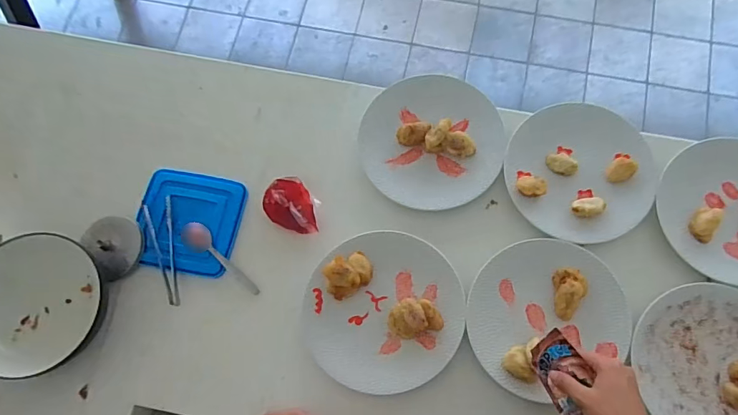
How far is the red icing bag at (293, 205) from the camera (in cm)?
59.9
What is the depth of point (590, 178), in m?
0.60
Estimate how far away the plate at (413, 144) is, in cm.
61.9
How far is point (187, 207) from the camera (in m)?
0.60
